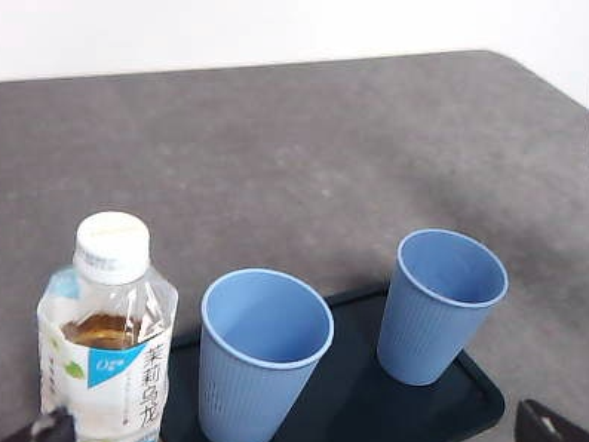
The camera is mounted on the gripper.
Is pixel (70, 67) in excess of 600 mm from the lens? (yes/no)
yes

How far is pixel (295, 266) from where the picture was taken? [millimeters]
approximately 628 mm

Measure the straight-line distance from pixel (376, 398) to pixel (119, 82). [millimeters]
approximately 508 mm

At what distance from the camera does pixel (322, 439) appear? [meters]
approximately 0.475 m

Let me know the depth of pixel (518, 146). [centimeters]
approximately 91.5 cm

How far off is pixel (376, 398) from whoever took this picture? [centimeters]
approximately 51.5 cm

